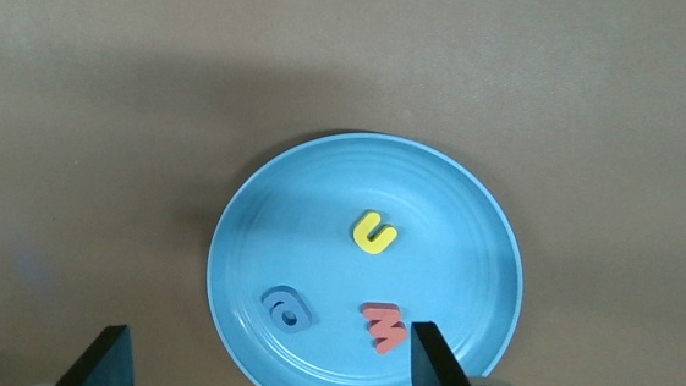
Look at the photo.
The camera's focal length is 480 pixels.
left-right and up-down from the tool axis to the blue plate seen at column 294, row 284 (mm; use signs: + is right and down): [6, 45]
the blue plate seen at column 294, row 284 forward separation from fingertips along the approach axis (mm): 154
